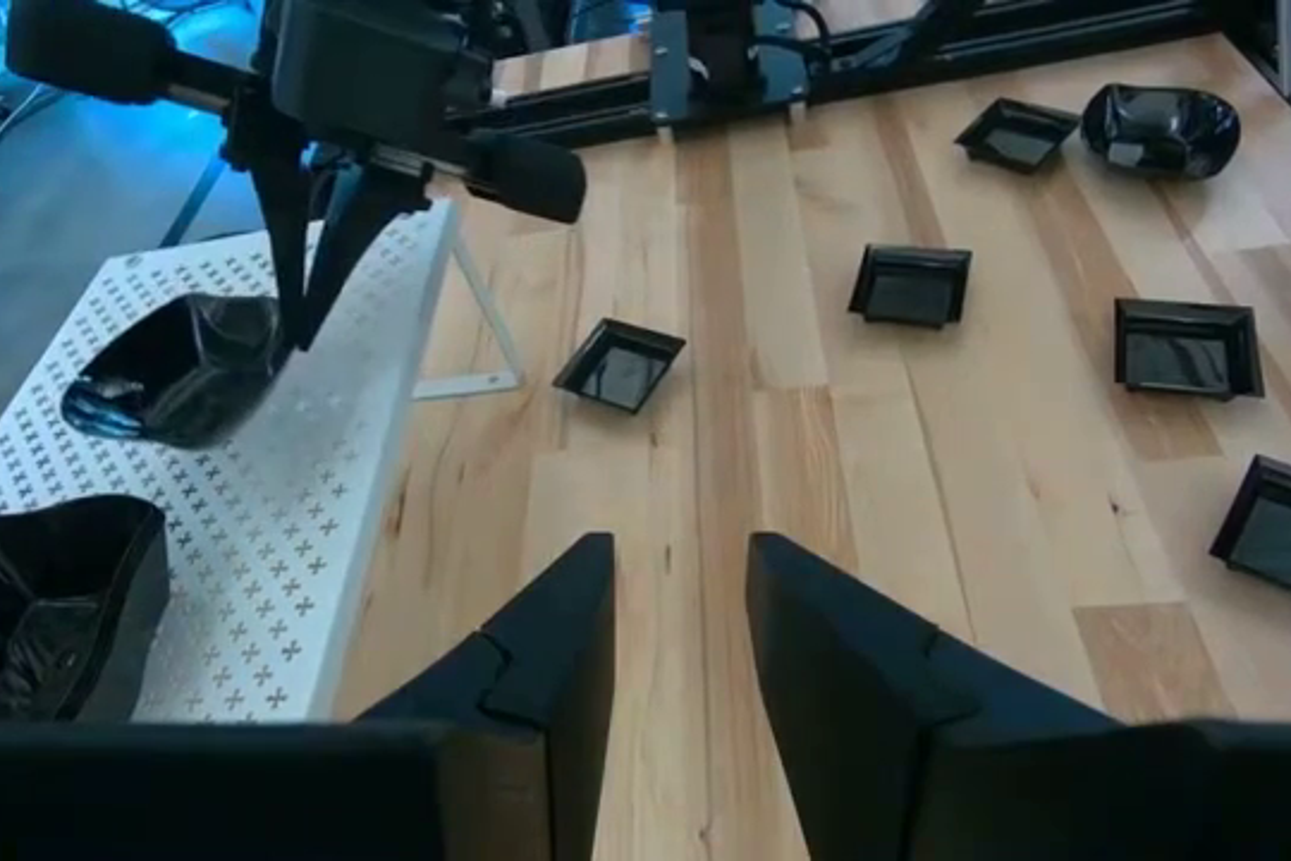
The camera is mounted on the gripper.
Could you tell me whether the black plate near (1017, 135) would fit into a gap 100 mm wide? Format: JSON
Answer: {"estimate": true}
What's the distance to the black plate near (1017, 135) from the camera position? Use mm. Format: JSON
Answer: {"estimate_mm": 535}
